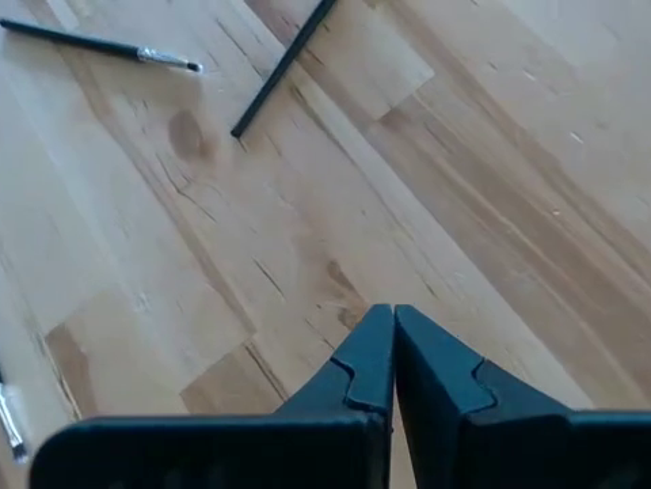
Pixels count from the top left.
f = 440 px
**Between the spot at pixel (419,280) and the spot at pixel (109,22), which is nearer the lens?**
Closer: the spot at pixel (419,280)

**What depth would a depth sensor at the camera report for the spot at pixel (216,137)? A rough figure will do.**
Close to 22 cm.

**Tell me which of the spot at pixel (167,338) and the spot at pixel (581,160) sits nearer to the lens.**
The spot at pixel (581,160), I think.

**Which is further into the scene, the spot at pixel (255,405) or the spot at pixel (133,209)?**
I'd go with the spot at pixel (133,209).

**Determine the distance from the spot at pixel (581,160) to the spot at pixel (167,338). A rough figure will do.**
19 cm or so.

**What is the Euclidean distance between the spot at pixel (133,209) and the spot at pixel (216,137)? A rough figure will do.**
It's about 5 cm.

